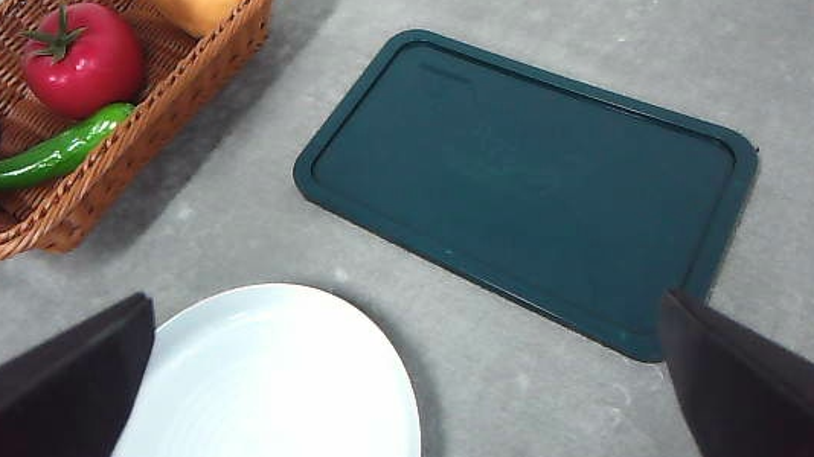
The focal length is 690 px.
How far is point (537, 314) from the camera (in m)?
0.396
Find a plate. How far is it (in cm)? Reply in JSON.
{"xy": [273, 410], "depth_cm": 38.1}
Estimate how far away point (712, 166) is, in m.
0.429
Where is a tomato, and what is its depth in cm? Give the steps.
Position in the image: (83, 58)
Edge pixels: (62, 7), (100, 108)
Apparent span = √((100 − 62)² + (108 − 7)²) = 108 px
Real span ≈ 7.6 cm
Distance from the camera = focal length × real span ÷ apparent span = 690 × 7.6 ÷ 108 = 48.6 cm
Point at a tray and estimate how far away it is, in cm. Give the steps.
Position in the image: (523, 182)
Edge pixels: (352, 87), (721, 263)
Apparent span = √((721 − 352)² + (263 − 87)²) = 409 px
Real span ≈ 27.0 cm
Distance from the camera = focal length × real span ÷ apparent span = 690 × 27.0 ÷ 409 = 45.6 cm
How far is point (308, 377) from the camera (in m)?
0.388
